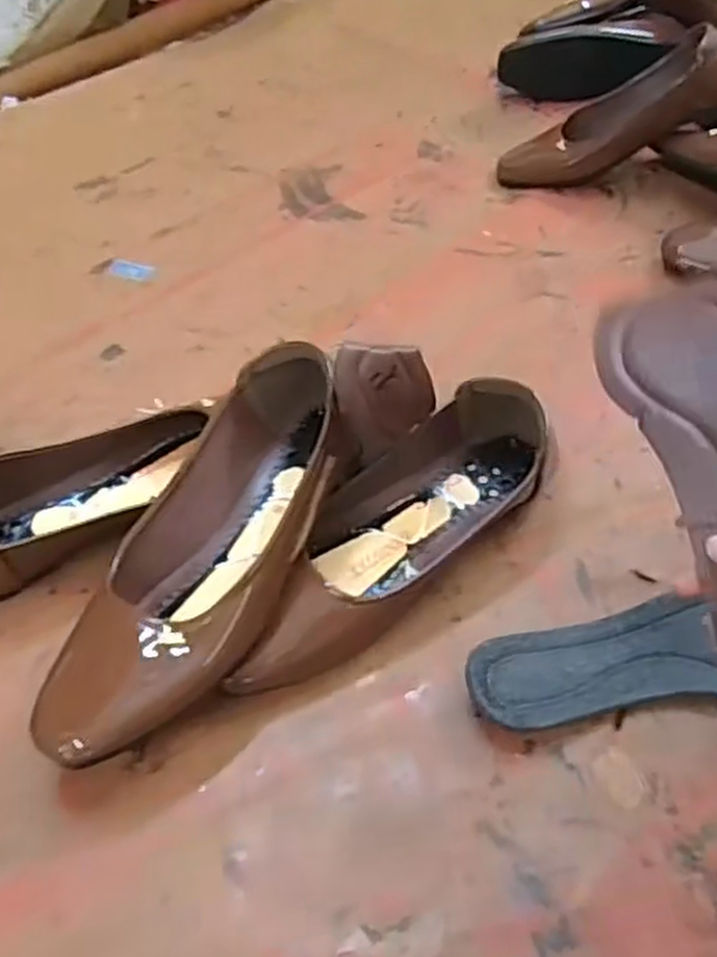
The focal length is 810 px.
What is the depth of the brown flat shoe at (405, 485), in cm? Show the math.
Opposite edges: (223, 687), (538, 398)
Physical size across the view: about 25.9 cm
Apparent size = sqrt((538 - 223)^2 + (687 - 398)^2) = 427 px
Distance = focal length * physical size / apparent size = 810 * 25.9 / 427 = 49.1 cm
